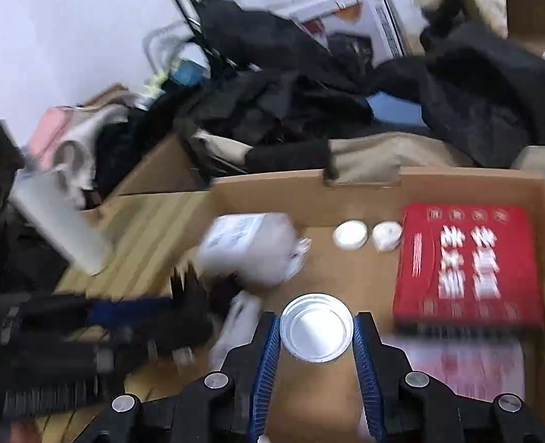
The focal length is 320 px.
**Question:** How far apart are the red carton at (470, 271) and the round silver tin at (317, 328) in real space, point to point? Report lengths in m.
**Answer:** 0.138 metres

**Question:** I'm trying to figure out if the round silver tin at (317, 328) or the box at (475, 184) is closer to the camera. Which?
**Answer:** the round silver tin

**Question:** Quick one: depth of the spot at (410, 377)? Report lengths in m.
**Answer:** 0.069 metres

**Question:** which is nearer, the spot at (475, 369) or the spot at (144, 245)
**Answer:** the spot at (475, 369)

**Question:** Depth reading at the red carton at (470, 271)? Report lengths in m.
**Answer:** 0.184 metres

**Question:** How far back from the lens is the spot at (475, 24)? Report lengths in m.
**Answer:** 0.218 metres

